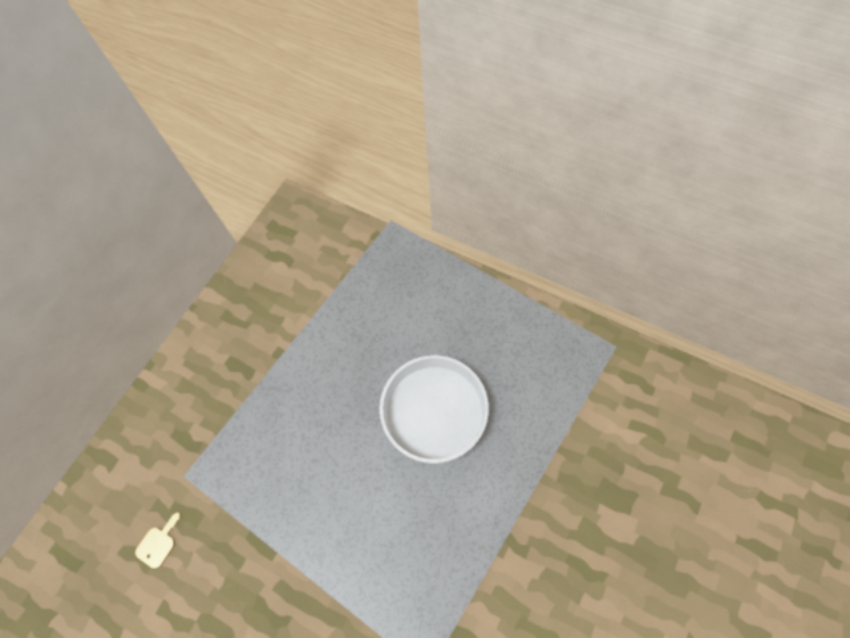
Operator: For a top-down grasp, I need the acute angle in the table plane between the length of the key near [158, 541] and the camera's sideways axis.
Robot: 61°
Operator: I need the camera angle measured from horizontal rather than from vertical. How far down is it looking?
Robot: 67°
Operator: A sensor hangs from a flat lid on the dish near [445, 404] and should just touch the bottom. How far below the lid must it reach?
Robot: 2 centimeters
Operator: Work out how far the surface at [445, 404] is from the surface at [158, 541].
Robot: 28 centimeters
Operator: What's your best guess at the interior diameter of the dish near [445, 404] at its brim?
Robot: 9 centimeters
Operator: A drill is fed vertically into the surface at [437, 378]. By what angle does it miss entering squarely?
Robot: 0°
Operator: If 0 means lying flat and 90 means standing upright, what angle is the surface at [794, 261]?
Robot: 90°
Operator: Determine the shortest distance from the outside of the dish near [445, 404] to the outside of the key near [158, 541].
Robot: 20 centimeters
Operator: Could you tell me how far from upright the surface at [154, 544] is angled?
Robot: 90°
